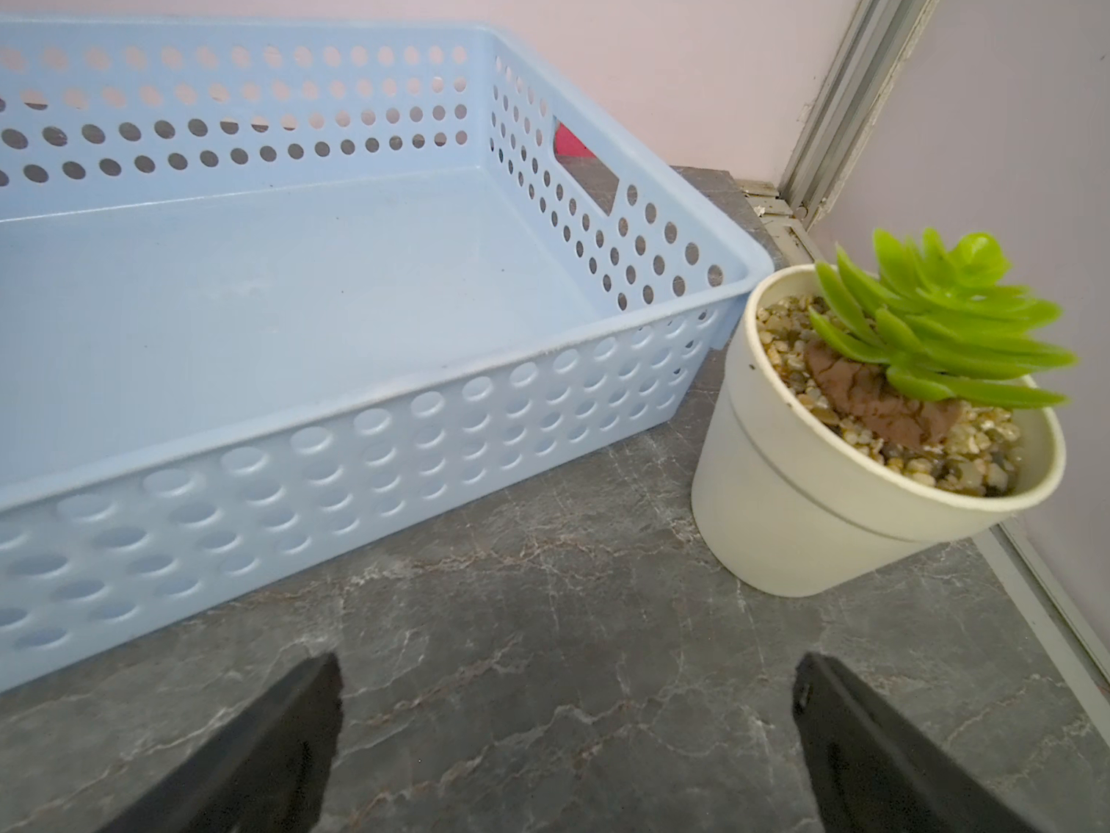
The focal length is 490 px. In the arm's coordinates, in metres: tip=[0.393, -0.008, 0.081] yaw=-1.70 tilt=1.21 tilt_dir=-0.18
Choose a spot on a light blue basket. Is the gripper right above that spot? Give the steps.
Light blue basket: at (255, 300)
Going straight down, the gripper lands at: (533, 762)
Offset right in the picture: about -0.147 m
Offset up in the picture: about 0.175 m
Picture right, in the arm's axes = (cos(yaw), sin(yaw)) = (cos(-1.70), sin(-1.70)) = (-0.129, -0.992)
Picture up, in the arm's axes = (-sin(yaw), cos(yaw)) = (0.992, -0.129)
Move = offset right * picture right + offset up * picture up = -0.147 * (-0.129, -0.992) + 0.175 * (0.992, -0.129) = (0.193, 0.123) m
Goal = tip + move = (0.393, -0.008) + (0.193, 0.123) = (0.586, 0.115) m
Distance to move = sqrt(0.193^2 + 0.123^2) = 0.229 m
Lined up (within 0.02 m)? 0.229 >= 0.02, so no
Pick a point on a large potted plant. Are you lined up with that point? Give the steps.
Large potted plant: at (886, 438)
Going straight down, the gripper lands at: (533, 762)
Offset right in the picture: about 0.094 m
Offset up in the picture: about 0.067 m
Picture right, in the arm's axes = (cos(yaw), sin(yaw)) = (cos(-1.70), sin(-1.70)) = (-0.129, -0.992)
Picture up, in the arm's axes = (-sin(yaw), cos(yaw)) = (0.992, -0.129)
Move = offset right * picture right + offset up * picture up = 0.094 * (-0.129, -0.992) + 0.067 * (0.992, -0.129) = (0.054, -0.102) m
Goal = tip + move = (0.393, -0.008) + (0.054, -0.102) = (0.447, -0.110) m
Distance to move = sqrt(0.054^2 + (-0.102)^2) = 0.115 m
Lined up (within 0.02 m)? 0.115 >= 0.02, so no
